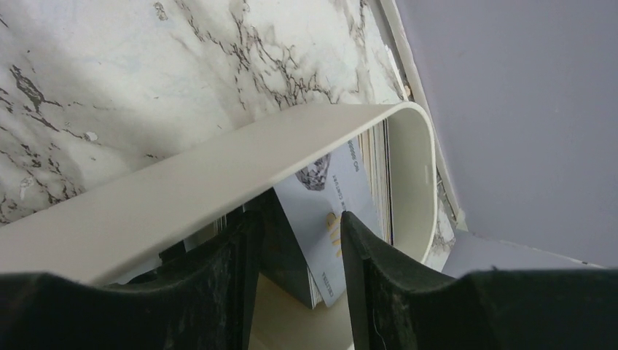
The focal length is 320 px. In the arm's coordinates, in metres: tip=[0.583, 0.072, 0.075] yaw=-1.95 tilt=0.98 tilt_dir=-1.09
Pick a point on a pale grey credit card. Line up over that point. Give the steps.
Pale grey credit card: at (325, 189)
Spot straight below the gripper: (299, 217)
Error right in the picture ≈ 0.010 m
Error up in the picture ≈ 0.014 m
Picture right, in the arm's axes = (cos(yaw), sin(yaw)) = (cos(-1.95), sin(-1.95)) = (-0.370, -0.929)
Picture up, in the arm's axes = (-sin(yaw), cos(yaw)) = (0.929, -0.370)
Move = error right × picture right + error up × picture up = 0.010 × (-0.370, -0.929) + 0.014 × (0.929, -0.370) = (0.009, -0.014) m
Goal = tip + move = (0.583, 0.072) + (0.009, -0.014) = (0.592, 0.058) m
Length of the move = √(0.009² + (-0.014)²) = 0.017 m
Lined up before moving (within 0.02 m)? 0.017 < 0.02, so yes
